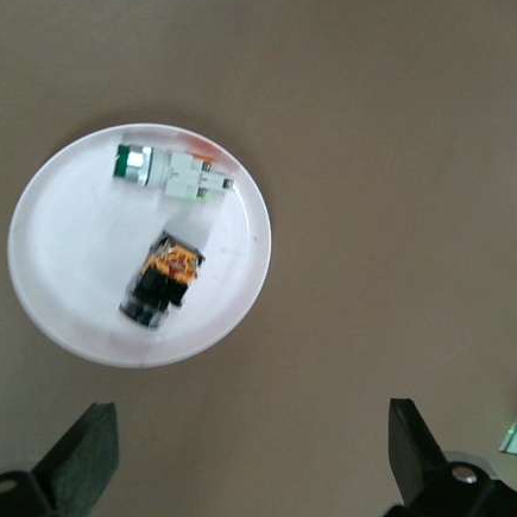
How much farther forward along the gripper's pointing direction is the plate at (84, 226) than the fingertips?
17.4 cm.
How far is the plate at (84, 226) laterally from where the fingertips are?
Approximately 13.6 cm to the left.
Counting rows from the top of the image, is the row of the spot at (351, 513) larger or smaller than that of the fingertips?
The row number is larger for the spot at (351, 513).
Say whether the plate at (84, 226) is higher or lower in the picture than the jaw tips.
In the picture, the plate at (84, 226) appears higher than the jaw tips.
